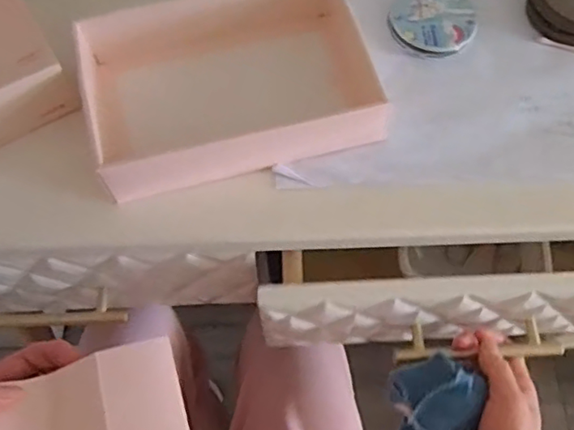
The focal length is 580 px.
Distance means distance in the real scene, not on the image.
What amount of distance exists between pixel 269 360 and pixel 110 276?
235mm

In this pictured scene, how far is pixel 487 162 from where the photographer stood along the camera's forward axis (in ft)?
1.38

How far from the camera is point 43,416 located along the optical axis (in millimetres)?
353

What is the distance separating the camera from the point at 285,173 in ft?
1.37

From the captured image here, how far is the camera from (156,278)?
1.557 feet

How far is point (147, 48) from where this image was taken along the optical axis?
0.44 metres

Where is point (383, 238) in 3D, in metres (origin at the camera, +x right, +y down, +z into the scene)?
(0.070, 0.017, 0.412)

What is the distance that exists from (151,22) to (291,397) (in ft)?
1.25

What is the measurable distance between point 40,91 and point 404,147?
0.26 m

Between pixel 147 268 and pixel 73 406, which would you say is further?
pixel 147 268

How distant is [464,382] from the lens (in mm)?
413

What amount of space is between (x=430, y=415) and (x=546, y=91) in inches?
10.38

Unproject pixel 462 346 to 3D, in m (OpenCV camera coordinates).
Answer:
(0.139, 0.105, 0.451)

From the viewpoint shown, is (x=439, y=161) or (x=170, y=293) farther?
(x=170, y=293)

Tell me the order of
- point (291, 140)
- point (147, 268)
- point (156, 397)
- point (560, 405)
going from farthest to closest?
point (560, 405), point (147, 268), point (291, 140), point (156, 397)

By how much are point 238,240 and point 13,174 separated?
179 mm

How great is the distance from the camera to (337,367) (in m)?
0.68

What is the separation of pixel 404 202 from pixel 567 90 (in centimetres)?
16.8

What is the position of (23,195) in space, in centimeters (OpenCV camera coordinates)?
(-20.6, -1.5, 46.6)

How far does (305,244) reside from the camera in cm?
41.8

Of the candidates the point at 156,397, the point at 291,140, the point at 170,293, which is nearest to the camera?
the point at 156,397

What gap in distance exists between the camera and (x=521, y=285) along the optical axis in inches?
16.28

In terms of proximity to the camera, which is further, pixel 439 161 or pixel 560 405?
pixel 560 405
